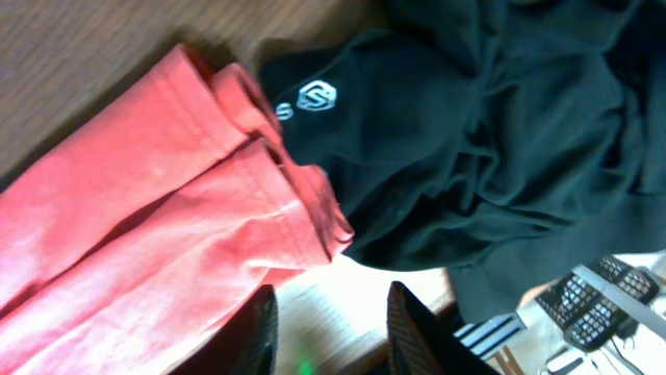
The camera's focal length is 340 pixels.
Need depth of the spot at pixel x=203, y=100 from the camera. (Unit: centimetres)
15.4 cm

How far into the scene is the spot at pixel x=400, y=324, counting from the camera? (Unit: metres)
0.079 m

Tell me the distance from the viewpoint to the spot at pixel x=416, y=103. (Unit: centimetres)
17.1 cm

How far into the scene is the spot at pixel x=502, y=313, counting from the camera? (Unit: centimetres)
27.7 cm

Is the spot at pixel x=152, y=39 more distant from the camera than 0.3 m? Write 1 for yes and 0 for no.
0

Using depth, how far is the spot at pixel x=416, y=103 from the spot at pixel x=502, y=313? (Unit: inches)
8.1 in

